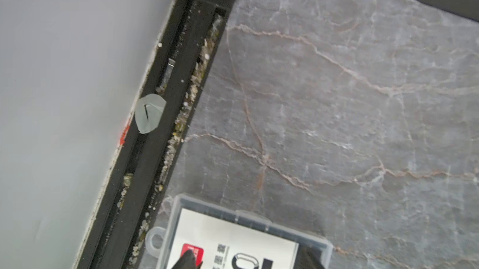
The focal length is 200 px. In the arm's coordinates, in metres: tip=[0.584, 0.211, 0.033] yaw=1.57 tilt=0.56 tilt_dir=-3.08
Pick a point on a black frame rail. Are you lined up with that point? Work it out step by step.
Black frame rail: at (150, 148)
Where the gripper would land: (247, 247)
Error right in the picture ≈ -0.070 m
Error up in the picture ≈ 0.053 m
Picture right, in the arm's axes = (cos(yaw), sin(yaw)) = (cos(1.57), sin(1.57)) = (0.001, 1.000)
Picture up, in the arm's axes = (-sin(yaw), cos(yaw)) = (-1.000, 0.001)
Move = error right * picture right + error up * picture up = -0.070 * (0.001, 1.000) + 0.053 * (-1.000, 0.001) = (-0.053, -0.070) m
New position = tip + move = (0.584, 0.211) + (-0.053, -0.070) = (0.531, 0.141) m
Length of the move = sqrt((-0.053)^2 + (-0.070)^2) = 0.088 m
Lined up (within 0.02 m)? 0.088 >= 0.02, so no
